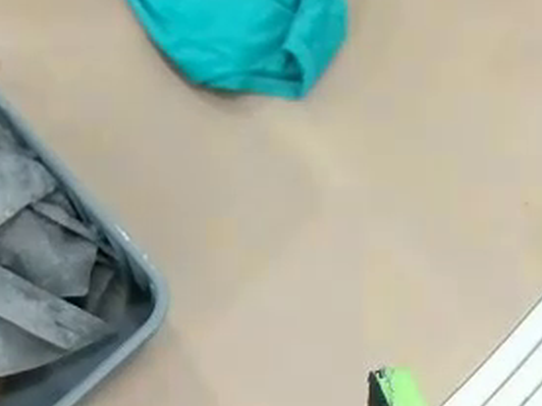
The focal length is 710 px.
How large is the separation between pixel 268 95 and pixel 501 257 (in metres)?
0.21

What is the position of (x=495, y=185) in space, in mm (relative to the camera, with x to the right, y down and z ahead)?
(167, -11, 512)

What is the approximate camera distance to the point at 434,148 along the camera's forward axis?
0.52 metres

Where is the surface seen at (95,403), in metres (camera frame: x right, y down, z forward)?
(-0.114, 0.136, 0.456)

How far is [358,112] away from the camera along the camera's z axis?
516 mm

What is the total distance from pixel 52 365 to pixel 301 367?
167mm

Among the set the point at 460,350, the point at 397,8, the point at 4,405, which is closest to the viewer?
the point at 4,405

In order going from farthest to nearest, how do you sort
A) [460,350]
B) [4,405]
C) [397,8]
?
[397,8], [460,350], [4,405]

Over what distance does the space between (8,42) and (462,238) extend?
1.207ft

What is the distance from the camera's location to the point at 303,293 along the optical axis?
1.590 ft

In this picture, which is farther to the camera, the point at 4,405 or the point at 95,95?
the point at 95,95

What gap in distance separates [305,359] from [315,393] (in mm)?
24

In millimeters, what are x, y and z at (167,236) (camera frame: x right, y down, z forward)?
(-70, 23, 485)

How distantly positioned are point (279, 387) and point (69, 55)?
28.4cm

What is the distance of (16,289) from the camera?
13.21 inches

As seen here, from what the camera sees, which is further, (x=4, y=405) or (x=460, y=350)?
(x=460, y=350)

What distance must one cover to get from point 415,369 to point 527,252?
119mm

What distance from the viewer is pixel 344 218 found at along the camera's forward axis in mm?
498

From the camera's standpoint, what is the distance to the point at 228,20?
48.9 centimetres

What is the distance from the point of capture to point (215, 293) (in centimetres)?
48.0

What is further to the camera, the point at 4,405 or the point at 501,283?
the point at 501,283

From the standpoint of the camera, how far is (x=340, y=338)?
48.0 cm

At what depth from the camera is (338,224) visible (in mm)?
497
